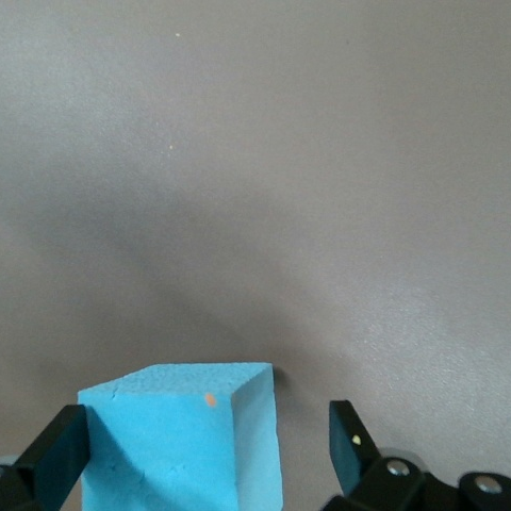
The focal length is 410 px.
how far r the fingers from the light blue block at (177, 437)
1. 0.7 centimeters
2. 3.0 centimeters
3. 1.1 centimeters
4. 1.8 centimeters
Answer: 2
